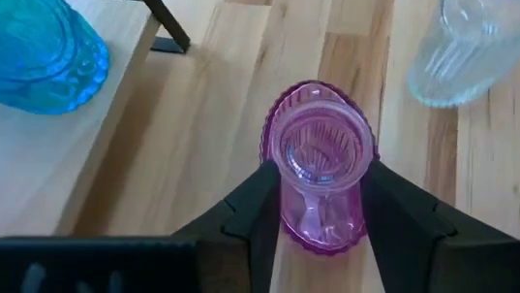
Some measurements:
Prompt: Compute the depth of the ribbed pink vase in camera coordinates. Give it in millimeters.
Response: 107

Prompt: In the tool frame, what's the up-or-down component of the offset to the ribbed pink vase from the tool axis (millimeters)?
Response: up 11

